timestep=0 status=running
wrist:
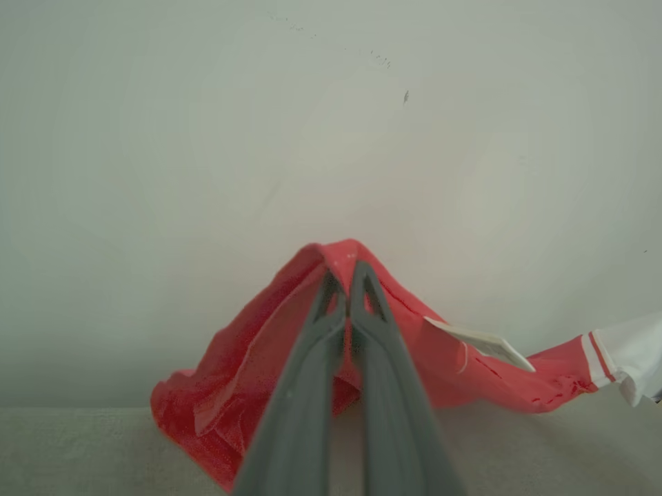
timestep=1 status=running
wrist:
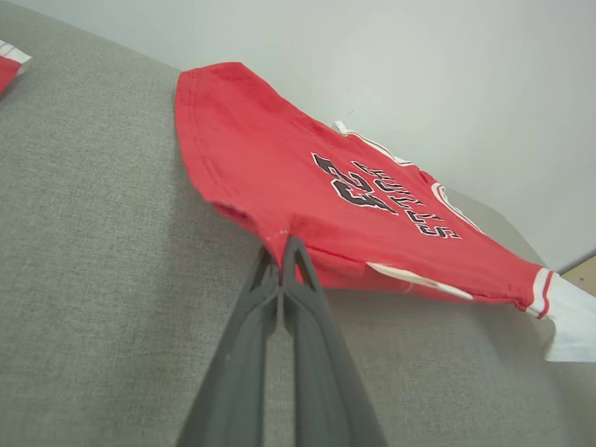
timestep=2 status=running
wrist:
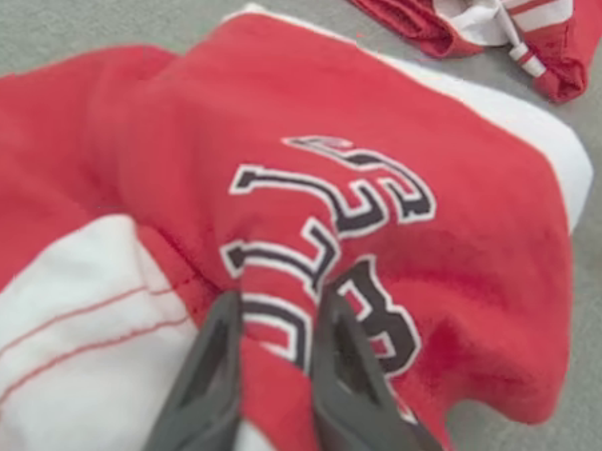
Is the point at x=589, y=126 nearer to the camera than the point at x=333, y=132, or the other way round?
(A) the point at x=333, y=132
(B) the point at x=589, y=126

A

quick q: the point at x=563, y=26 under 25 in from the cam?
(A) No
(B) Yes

B

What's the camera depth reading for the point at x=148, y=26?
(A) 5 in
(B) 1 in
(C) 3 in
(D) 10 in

D

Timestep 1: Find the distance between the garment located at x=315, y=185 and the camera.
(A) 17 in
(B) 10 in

B

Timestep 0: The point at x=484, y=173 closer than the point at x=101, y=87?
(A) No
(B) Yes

A

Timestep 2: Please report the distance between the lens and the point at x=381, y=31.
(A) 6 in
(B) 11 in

B

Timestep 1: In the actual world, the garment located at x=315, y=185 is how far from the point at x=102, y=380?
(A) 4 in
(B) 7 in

B

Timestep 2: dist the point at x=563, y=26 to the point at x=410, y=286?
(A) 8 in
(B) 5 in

A

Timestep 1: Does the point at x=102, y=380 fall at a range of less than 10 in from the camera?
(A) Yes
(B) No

A

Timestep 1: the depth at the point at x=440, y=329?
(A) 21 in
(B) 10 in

B

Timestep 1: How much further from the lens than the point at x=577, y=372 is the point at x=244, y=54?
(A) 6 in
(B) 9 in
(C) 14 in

A

